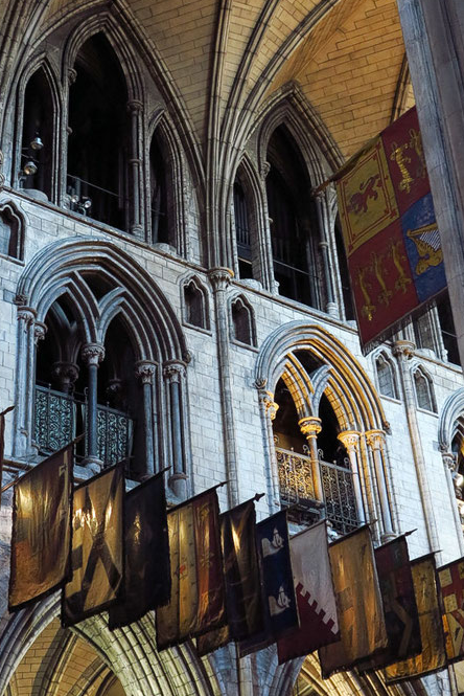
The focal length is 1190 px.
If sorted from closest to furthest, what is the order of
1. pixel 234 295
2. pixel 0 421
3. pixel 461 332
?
pixel 461 332, pixel 0 421, pixel 234 295

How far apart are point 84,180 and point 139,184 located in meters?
0.82

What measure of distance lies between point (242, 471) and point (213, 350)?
1.84 m

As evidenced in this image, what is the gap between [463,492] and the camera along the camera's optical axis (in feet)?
62.8

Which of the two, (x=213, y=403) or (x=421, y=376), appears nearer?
(x=213, y=403)

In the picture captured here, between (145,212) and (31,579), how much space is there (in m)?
7.37

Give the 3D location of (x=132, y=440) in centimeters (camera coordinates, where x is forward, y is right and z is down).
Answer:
(1543, -129, 118)

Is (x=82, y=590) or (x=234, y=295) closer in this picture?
(x=82, y=590)

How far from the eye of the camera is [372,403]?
59.2 ft

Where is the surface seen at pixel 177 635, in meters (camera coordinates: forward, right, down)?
(11.62, -0.53, 2.74)

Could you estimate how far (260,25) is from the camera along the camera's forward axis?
60.4 ft

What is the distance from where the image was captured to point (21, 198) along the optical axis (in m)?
15.3

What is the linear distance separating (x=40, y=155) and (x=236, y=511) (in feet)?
23.0

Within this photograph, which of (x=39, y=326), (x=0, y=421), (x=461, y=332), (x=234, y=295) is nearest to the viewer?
(x=461, y=332)

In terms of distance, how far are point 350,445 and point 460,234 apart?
1138 centimetres

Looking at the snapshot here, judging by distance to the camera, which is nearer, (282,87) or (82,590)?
(82,590)

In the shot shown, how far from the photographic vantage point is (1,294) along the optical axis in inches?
567

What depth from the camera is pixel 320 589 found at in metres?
11.7

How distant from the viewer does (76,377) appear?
1529 centimetres

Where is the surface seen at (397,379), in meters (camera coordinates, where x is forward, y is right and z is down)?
(18.73, 2.56, 0.47)

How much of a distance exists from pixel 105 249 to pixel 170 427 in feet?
8.52

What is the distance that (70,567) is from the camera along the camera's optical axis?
10.6 meters

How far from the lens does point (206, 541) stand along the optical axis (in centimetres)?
1167
